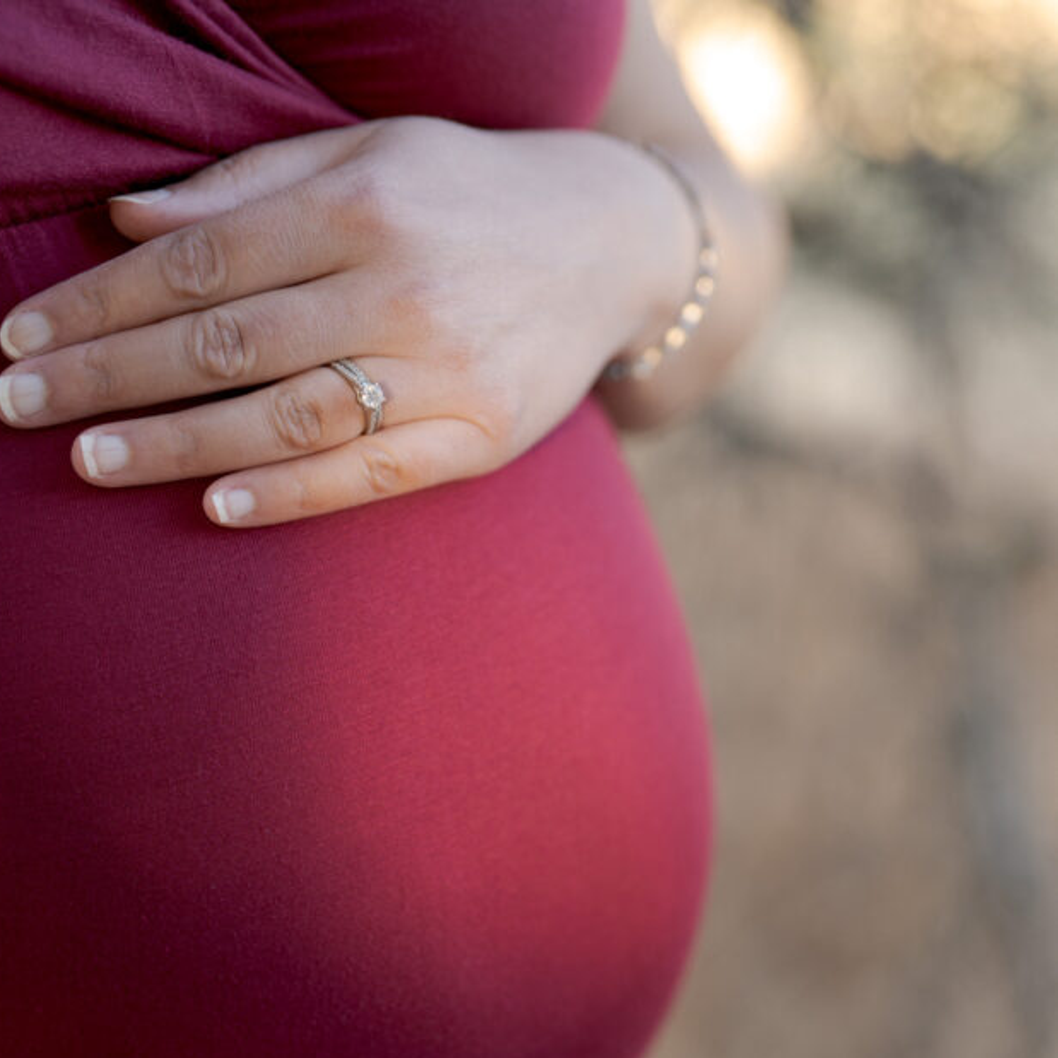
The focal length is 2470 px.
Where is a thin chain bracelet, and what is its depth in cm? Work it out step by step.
Position in the image: (696, 289)
Endpoints: (646, 375), (689, 178)
Apparent size = sqrt((689 - 646)**2 + (375 - 178)**2) = 202 px
True size ~ 5.3 cm
Distance = focal length * true size / apparent size = 2470 * 5.3 / 202 = 64.8 cm
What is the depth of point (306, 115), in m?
0.535
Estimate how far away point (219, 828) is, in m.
0.511
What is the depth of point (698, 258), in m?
0.649
